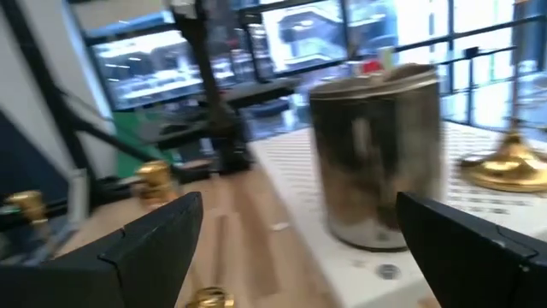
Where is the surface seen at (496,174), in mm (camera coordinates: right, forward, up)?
(150, 189, -14)

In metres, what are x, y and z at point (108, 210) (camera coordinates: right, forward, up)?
(-0.422, 0.681, -0.139)

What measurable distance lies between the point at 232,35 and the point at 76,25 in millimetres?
3012

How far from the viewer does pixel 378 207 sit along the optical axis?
0.150 metres

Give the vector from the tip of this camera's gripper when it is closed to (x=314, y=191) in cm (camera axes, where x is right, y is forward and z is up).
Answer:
(2.0, 12.8, -1.3)

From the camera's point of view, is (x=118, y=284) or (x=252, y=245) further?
(x=252, y=245)

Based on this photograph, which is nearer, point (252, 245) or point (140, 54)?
point (252, 245)

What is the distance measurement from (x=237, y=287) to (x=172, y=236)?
0.319 m

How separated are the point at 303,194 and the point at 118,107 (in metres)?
3.885

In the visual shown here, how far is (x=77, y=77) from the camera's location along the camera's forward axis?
3.107 meters

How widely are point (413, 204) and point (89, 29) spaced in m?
4.210

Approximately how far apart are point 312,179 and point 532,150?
164 mm

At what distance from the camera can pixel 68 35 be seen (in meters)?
3.052

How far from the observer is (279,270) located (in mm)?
374

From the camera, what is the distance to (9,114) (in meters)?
2.755

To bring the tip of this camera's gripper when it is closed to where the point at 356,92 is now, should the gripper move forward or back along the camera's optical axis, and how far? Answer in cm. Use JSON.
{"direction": "forward", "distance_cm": 2.8}

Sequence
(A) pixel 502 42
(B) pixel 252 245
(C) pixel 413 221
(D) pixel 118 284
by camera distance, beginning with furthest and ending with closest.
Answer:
(A) pixel 502 42 → (B) pixel 252 245 → (C) pixel 413 221 → (D) pixel 118 284

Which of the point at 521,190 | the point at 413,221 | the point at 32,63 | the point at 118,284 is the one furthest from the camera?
the point at 32,63

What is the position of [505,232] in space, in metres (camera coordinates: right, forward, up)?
(0.058, 0.070, -0.020)

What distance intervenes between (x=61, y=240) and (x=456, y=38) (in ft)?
16.262

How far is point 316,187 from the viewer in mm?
242

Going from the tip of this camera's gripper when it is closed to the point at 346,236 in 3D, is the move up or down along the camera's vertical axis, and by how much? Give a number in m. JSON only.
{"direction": "down", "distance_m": 0.031}

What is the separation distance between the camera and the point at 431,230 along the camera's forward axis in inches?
3.39

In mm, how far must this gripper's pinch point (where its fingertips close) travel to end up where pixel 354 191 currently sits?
54

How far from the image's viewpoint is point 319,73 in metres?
3.853

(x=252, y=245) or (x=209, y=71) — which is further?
(x=209, y=71)

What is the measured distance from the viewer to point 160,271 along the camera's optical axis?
0.075 m
